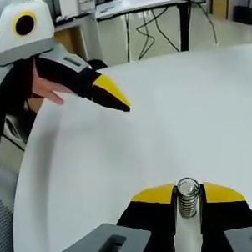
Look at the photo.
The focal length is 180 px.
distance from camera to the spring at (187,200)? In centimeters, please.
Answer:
11.7 cm
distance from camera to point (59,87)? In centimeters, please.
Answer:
22.2 cm
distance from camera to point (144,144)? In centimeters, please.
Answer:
23.0 cm
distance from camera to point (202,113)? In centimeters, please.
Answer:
24.3 cm
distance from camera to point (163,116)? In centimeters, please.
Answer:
26.0 cm
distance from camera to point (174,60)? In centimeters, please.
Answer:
40.1 cm
